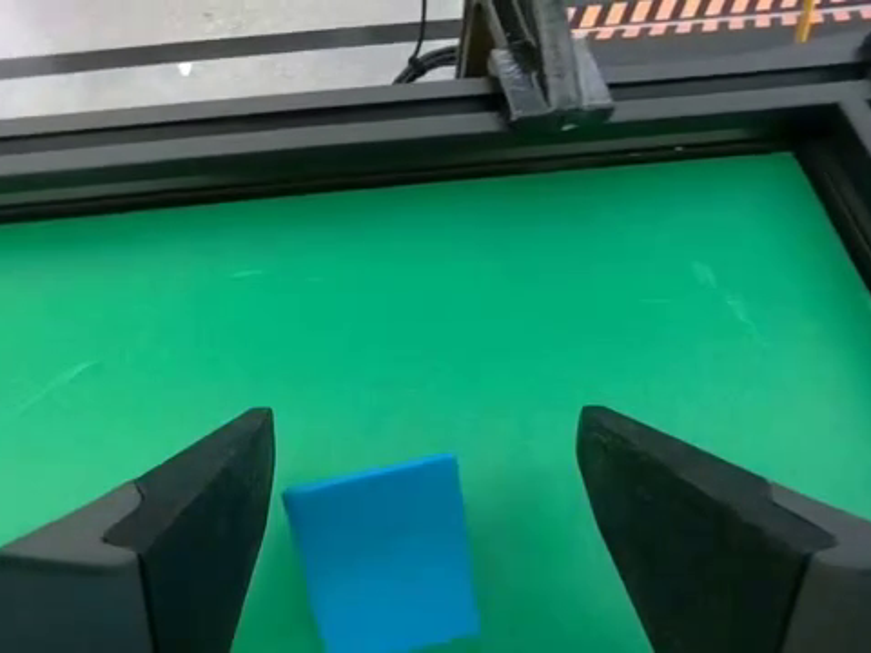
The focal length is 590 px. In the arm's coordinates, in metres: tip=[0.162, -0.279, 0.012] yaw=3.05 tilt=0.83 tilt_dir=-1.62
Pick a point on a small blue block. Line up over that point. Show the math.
Small blue block: at (378, 519)
Going straight down, the gripper lands at: (419, 455)
Gap right in the image ≈ -0.007 m
Gap up in the image ≈ -0.017 m
Image right, in the arm's axes = (cos(yaw), sin(yaw)) = (cos(3.05), sin(3.05)) = (-0.996, 0.091)
Image up, in the arm's axes = (-sin(yaw), cos(yaw)) = (-0.091, -0.996)
Move = gap right × image right + gap up × image up = -0.007 × (-0.996, 0.091) + (-0.017) × (-0.091, -0.996) = (0.009, 0.016) m
New position = tip + move = (0.162, -0.279) + (0.009, 0.016) = (0.171, -0.263) m
Distance to move = √(0.009² + 0.016²) = 0.018 m
Lined up before moving (within 0.02 m)? 0.018 < 0.02, so yes
